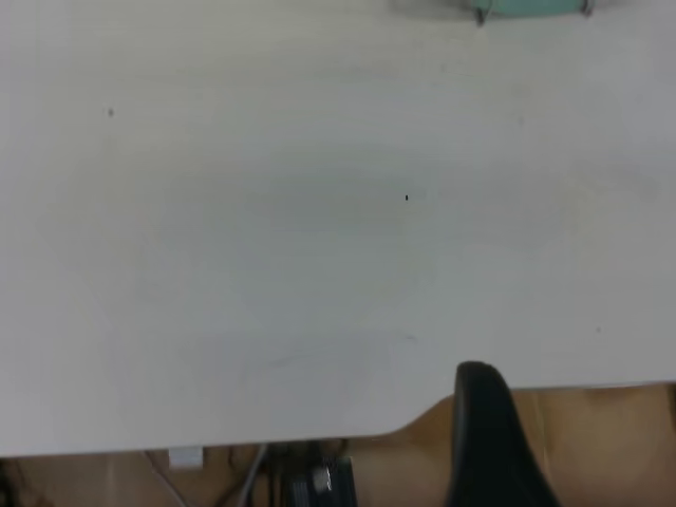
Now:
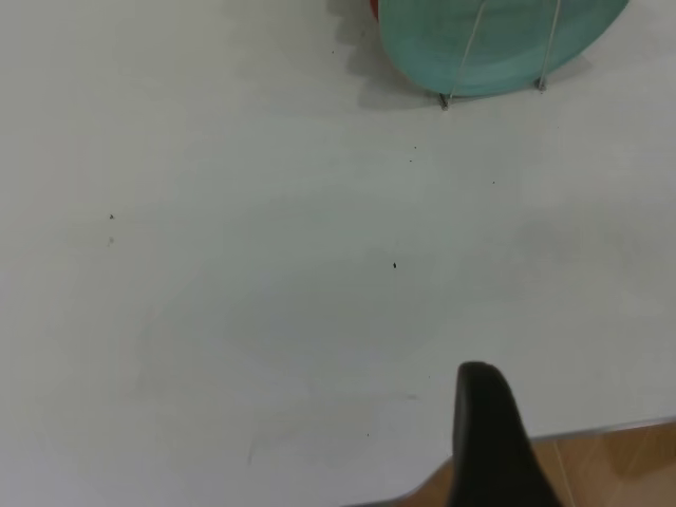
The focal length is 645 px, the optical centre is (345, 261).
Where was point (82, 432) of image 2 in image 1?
[75, 335]
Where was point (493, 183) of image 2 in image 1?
[522, 116]
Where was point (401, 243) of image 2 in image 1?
[417, 172]
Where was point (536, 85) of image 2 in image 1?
[582, 9]
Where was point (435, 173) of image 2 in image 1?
[462, 98]
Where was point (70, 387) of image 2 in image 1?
[63, 288]
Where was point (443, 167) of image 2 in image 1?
[470, 92]
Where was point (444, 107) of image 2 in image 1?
[480, 23]
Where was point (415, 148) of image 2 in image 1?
[444, 67]
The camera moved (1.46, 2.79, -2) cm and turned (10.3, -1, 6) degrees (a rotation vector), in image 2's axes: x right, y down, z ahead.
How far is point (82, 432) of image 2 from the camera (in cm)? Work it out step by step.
In image 1: (75, 335)
Lens distortion: small
Corrected for the turn = (75, 335) rotated by (-10.3, 1, -6) degrees = (93, 484)
Parallax in y = 484 − 432 = 52 px
Pixels from centre = 484 − 261 = 223 px
Depth = (focal length × move down − pixels from centre × move ahead) ÷ parallax = (645 × 2.79 − 223 × (-2)) ÷ 52 = (1799.55 − (-446)) ÷ 52 = 2245.55 ÷ 52 = 43.2 cm
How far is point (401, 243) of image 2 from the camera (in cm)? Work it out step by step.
In image 1: (417, 172)
Lens distortion: small
Corrected for the turn = (417, 172) rotated by (-10.3, 1, -6) degrees = (424, 281)
Parallax in y = 281 − 243 = 38 px
Pixels from centre = 281 − 261 = 20 px
Depth = (focal length × move down − pixels from centre × move ahead) ÷ parallax = (645 × 2.79 − 20 × (-2)) ÷ 38 = (1799.55 − (-40)) ÷ 38 = 1839.55 ÷ 38 = 48.4 cm
